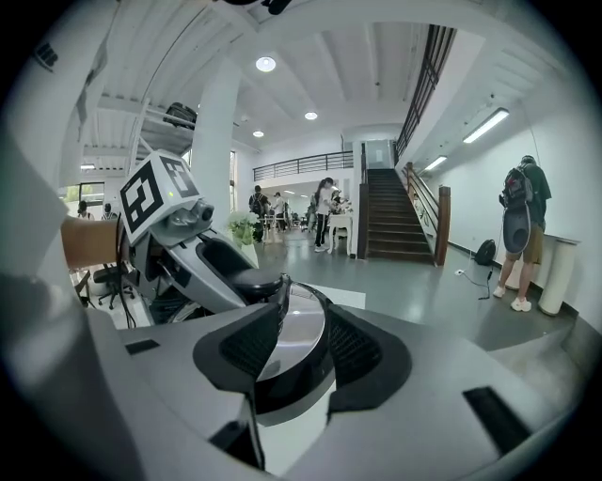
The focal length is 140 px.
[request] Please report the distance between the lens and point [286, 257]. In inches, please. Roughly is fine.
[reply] About 111in
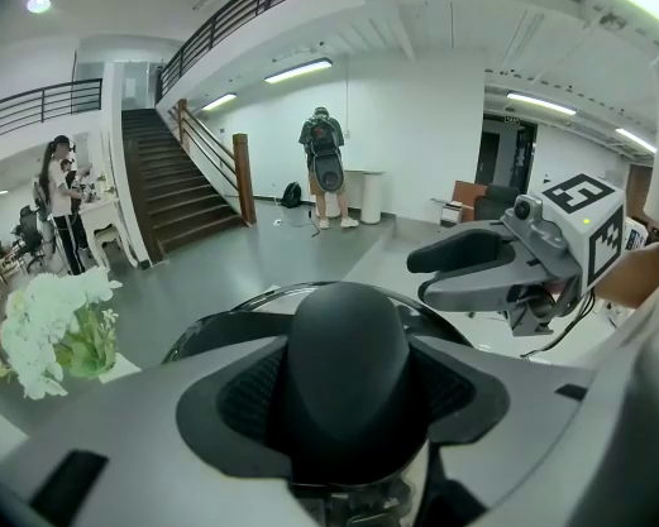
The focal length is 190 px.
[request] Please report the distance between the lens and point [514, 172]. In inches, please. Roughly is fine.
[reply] About 138in
